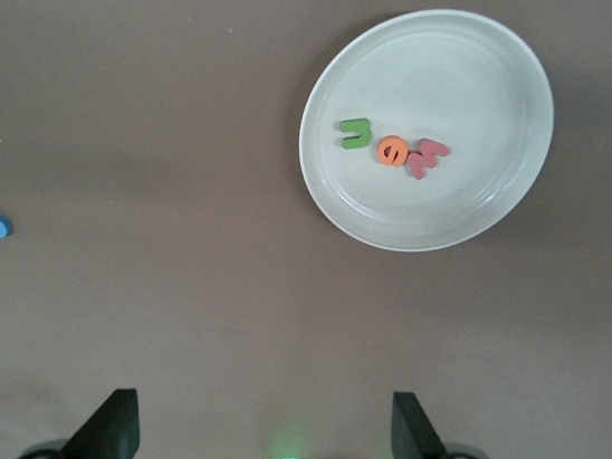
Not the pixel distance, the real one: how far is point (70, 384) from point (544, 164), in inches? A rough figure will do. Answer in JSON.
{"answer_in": 24}

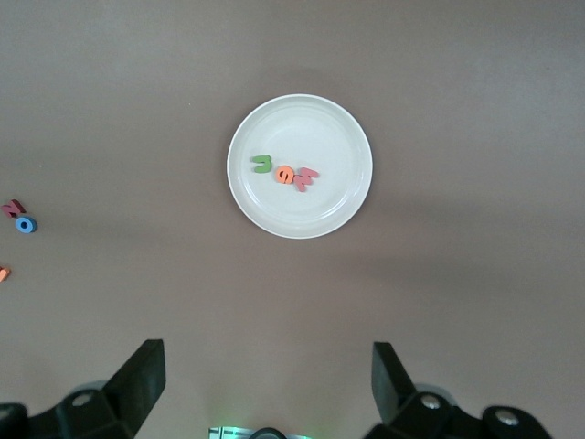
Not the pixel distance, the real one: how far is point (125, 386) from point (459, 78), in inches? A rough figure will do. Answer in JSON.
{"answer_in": 20}

